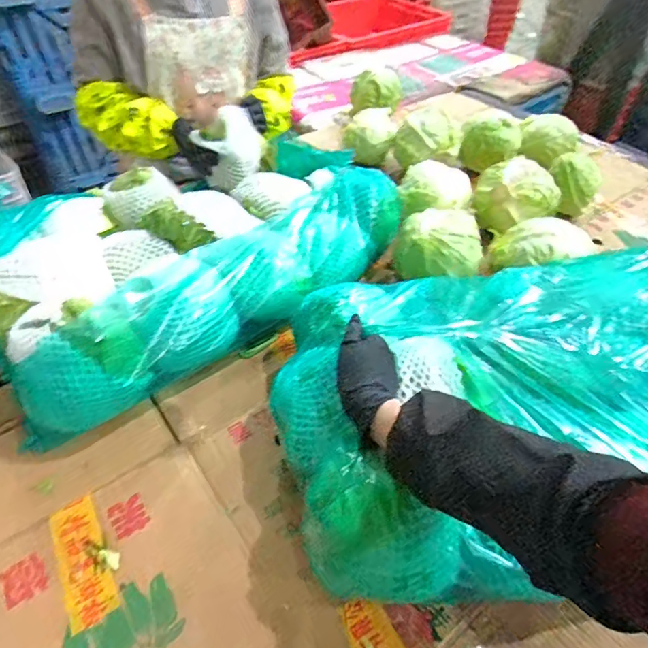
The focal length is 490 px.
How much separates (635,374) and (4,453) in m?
0.782

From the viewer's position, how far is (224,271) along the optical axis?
2.340 ft

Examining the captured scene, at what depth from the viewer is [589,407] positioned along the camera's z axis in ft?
1.746

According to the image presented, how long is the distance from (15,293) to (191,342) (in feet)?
0.744

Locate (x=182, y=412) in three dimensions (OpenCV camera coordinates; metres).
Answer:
(-0.193, 0.121, 0.668)

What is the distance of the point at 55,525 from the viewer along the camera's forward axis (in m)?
0.569

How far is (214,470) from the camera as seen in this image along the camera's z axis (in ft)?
2.068

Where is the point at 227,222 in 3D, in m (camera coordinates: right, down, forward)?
(-0.160, -0.168, 0.810)

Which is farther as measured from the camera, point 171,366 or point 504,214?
point 504,214

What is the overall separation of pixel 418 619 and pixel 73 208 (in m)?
0.792

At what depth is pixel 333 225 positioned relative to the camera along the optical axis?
2.678ft

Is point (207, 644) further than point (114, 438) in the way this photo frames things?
No

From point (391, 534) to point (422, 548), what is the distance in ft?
0.100

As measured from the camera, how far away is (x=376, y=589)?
0.449m

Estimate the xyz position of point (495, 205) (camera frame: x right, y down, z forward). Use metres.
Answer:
(0.337, -0.233, 0.959)

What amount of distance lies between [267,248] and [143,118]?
0.459 metres

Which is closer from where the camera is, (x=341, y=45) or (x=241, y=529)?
(x=241, y=529)

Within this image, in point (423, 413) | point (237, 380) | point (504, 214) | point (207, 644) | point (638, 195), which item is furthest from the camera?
point (638, 195)

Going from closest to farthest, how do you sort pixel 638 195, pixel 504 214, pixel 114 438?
pixel 114 438
pixel 504 214
pixel 638 195

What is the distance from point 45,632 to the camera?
0.500 meters

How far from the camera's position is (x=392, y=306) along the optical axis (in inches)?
26.25

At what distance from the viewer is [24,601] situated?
0.516m

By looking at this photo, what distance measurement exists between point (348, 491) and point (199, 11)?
101.1cm
